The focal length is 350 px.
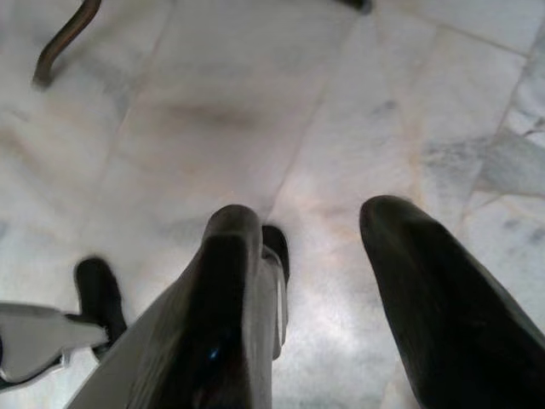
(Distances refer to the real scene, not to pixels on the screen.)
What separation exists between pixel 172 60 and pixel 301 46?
241 mm

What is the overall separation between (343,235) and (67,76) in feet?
1.954

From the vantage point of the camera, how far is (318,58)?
62.2cm

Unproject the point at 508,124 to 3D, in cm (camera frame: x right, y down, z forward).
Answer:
(42.4, -13.4, 61.1)

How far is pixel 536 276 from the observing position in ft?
1.979

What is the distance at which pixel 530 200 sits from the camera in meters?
0.606

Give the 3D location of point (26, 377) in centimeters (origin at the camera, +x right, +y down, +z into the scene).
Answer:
(-26.5, 19.2, 36.8)

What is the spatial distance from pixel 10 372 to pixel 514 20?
90.6 centimetres

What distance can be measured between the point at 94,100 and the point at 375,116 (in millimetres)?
523

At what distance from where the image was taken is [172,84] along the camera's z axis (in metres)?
0.635

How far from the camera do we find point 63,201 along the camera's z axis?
0.641 m

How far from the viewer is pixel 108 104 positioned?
64.0 centimetres

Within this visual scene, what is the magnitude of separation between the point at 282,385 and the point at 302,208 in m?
0.322

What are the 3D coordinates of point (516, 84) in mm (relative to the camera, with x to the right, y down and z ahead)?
(438, -206, 612)

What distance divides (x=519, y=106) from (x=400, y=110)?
212 mm

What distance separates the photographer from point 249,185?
62.4 centimetres

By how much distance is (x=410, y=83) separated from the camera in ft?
2.019

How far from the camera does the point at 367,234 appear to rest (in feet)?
0.319
